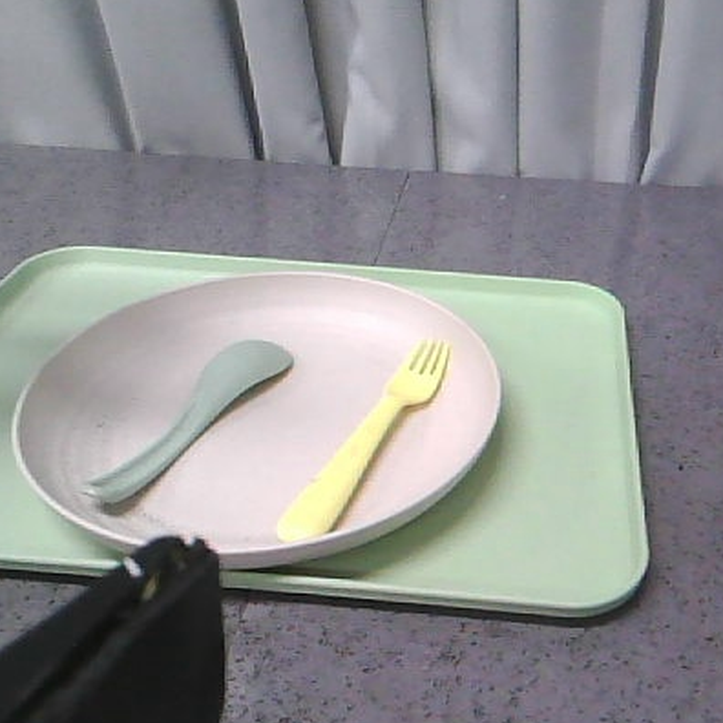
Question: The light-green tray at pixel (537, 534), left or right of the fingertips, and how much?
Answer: Maybe 23 millimetres right.

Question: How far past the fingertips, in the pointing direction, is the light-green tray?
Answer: About 249 millimetres.

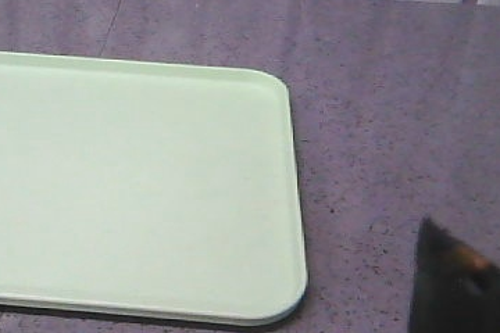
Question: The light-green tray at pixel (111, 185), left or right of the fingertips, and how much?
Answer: Maybe 51 millimetres left.

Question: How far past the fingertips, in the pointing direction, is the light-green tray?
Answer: About 308 millimetres.

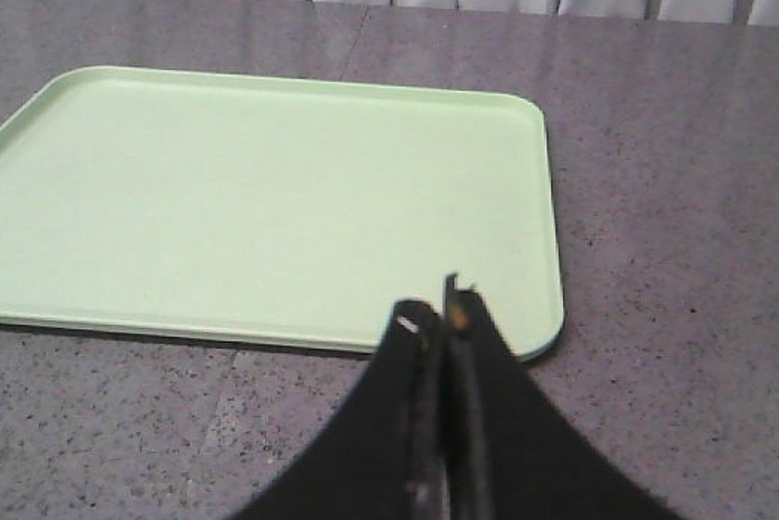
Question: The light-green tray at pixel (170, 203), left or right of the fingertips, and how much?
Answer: Maybe 164 millimetres left.

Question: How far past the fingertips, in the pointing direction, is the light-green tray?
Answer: About 319 millimetres.

